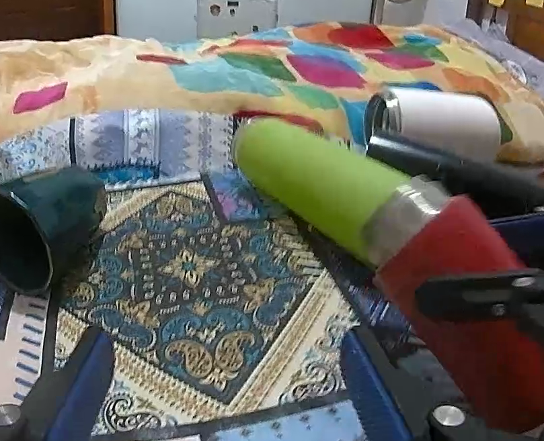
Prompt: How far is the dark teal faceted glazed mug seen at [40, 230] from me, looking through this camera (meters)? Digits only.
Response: 0.202

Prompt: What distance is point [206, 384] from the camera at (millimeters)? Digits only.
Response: 191

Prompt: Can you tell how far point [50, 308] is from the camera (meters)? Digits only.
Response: 0.222

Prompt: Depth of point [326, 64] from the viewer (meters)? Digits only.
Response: 0.858

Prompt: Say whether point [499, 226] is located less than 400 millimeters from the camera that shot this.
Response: yep

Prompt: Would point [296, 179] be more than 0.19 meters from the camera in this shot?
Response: yep

